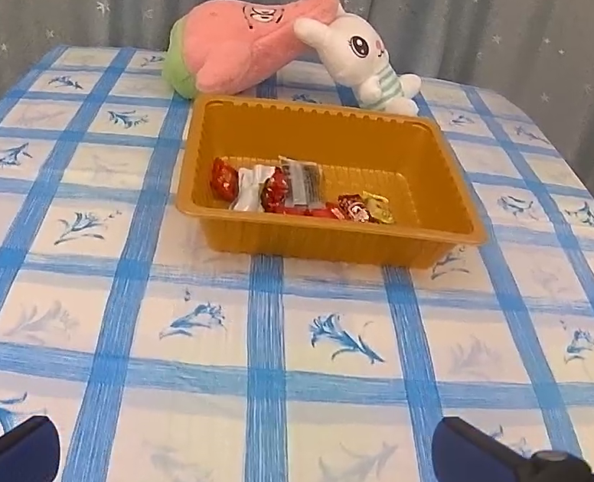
The range from the camera to the checked counter near (x=186, y=373) is 39.9 cm.
The range from the camera to the spot at pixel (x=112, y=428) is 35.1 cm.
The range from the camera to the spot at pixel (x=501, y=166) is 73.0 cm.
The range from the camera to the spot at pixel (x=96, y=386) is 37.6 cm.
The range from the camera to the spot at pixel (x=555, y=438) is 39.7 cm.
The range from the camera to the spot at pixel (x=345, y=262) is 52.5 cm.
The distance from the spot at pixel (x=551, y=334) to the spot at pixel (x=112, y=428) is 38.8 cm.
The range from the camera to the spot at pixel (x=145, y=398) is 37.6 cm.
